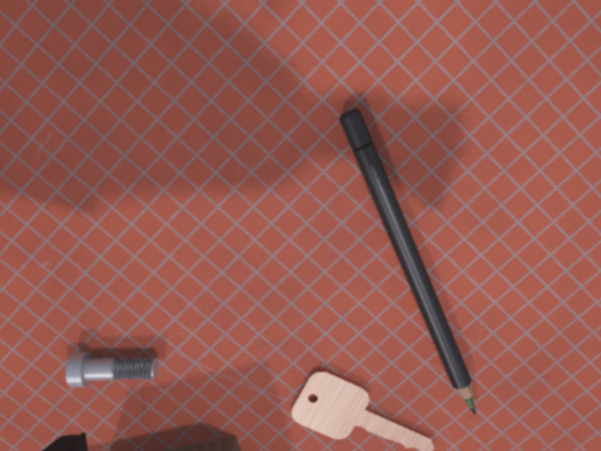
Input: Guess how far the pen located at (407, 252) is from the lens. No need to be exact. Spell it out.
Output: twenty-one centimetres
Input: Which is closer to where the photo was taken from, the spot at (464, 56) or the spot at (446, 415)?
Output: the spot at (464, 56)
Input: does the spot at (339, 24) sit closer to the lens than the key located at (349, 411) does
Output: yes
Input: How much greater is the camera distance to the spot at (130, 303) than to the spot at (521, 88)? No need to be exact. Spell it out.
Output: three centimetres
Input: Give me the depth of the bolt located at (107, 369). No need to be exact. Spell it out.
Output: twenty-three centimetres
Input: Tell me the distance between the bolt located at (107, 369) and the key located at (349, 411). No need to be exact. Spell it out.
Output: nine centimetres
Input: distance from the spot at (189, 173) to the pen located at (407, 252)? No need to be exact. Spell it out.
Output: eight centimetres
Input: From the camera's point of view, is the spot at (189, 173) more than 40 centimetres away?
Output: no
